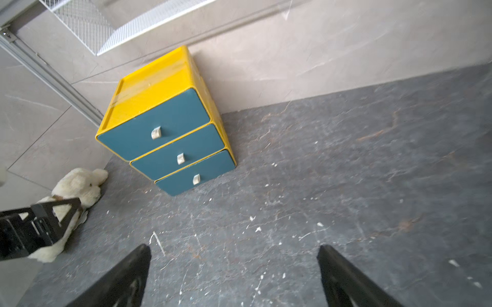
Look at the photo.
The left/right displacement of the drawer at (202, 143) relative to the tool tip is 0.07 m to the left.
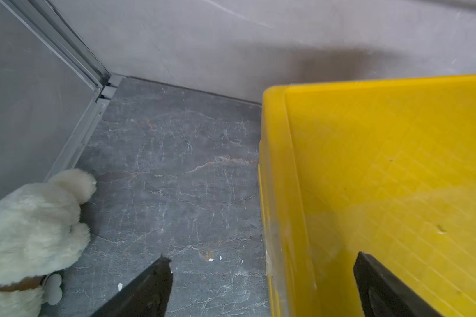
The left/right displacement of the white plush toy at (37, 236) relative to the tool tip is 0.25 m to the left.
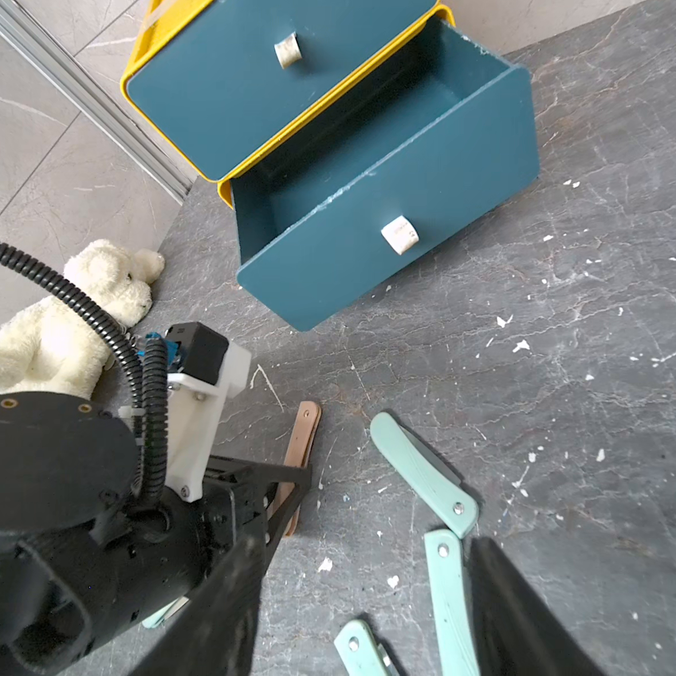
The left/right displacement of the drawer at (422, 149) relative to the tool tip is 0.03 m to the right.
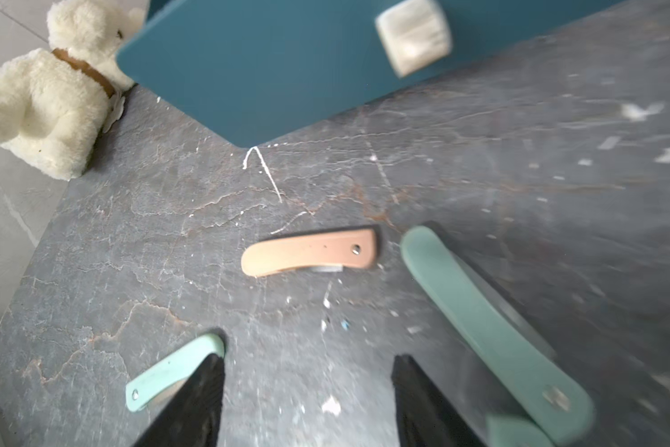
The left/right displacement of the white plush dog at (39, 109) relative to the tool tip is 0.33 m to the left.
